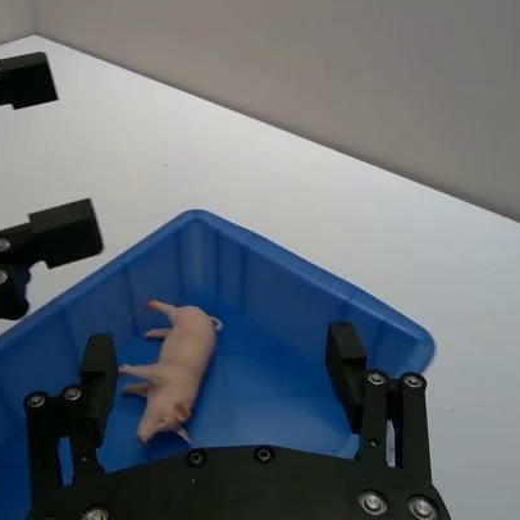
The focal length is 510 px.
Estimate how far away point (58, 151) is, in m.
0.553
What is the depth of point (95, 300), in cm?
30.0
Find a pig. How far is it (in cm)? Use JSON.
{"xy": [170, 388], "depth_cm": 28.6}
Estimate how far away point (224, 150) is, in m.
0.544
